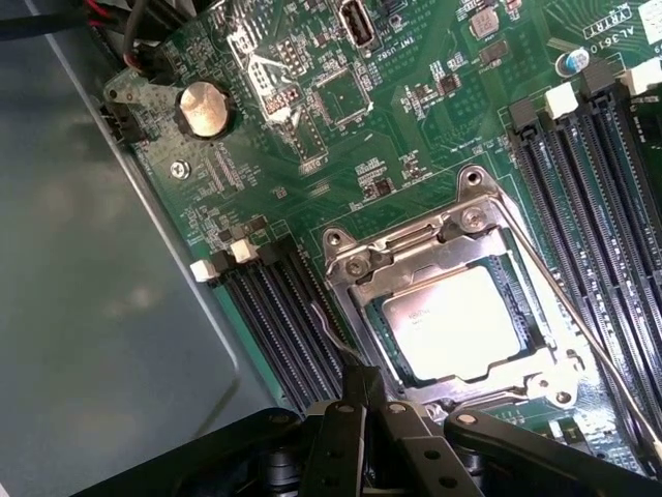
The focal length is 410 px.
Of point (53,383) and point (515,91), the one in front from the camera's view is point (53,383).
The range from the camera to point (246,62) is 15 centimeters.
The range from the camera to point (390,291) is 16 centimeters.
